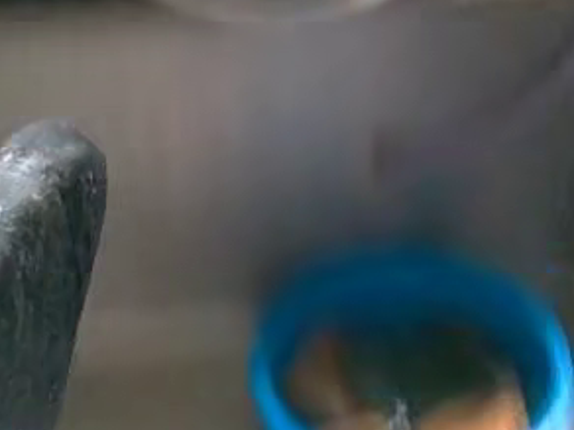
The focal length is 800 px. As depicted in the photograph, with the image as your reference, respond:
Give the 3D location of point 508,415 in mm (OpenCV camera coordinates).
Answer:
(112, 100, 405)

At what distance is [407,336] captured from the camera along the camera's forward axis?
450 mm

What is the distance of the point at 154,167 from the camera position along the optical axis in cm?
42.5

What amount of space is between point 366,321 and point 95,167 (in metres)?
0.374

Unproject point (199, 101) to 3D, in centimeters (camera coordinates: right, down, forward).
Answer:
(-4.6, -6.1, 40.6)

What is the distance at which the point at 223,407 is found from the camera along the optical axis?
0.434m

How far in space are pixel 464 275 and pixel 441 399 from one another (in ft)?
0.249

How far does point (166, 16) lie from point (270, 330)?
0.174 metres

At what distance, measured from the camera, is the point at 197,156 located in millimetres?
424

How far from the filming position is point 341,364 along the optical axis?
43.5 centimetres

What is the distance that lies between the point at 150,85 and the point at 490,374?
0.238 metres

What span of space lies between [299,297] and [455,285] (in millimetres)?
92

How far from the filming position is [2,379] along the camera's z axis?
2.76 inches

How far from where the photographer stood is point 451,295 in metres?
0.461

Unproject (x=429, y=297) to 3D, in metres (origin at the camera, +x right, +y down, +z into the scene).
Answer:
(0.084, 0.047, 0.463)

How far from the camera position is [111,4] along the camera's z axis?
0.371 m

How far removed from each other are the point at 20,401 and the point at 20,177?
22 millimetres

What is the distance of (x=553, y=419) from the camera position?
377 mm
